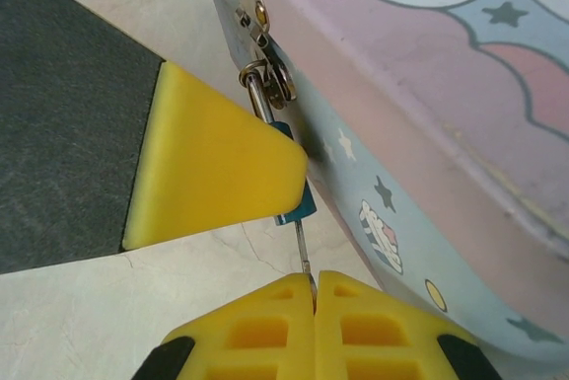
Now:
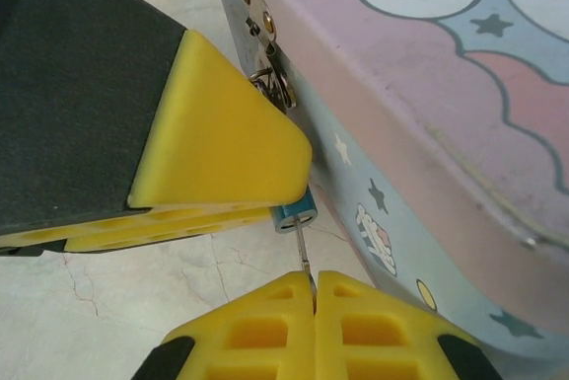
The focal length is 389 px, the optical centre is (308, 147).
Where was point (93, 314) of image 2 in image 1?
[128, 267]
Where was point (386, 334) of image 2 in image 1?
on the gripper
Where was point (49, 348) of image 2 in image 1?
[92, 299]
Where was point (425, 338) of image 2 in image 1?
on the gripper
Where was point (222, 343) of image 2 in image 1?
on the gripper
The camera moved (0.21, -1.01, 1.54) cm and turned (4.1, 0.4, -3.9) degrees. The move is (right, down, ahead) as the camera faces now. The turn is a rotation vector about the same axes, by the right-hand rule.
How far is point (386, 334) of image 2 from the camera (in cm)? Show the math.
Same point in image 1: it moves with the camera, so can't triangulate
Depth ≈ 7.2 cm
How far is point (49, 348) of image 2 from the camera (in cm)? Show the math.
Same point in image 1: (92, 299)
Lens distortion: small
Without the rotation = (92, 299) rotated by (-4.1, -0.4, 3.9) degrees = (71, 317)
Shift in y = 317 − 348 = -31 px
Pixels from centre = 317 − 147 = 170 px
Depth = (focal length × move down − pixels from centre × move ahead) ÷ shift = (389 × (-1.01) − 170 × 1.54) ÷ (-31) = (-392.89 − 261.8) ÷ (-31) = -654.69 ÷ (-31) = 21.1 cm
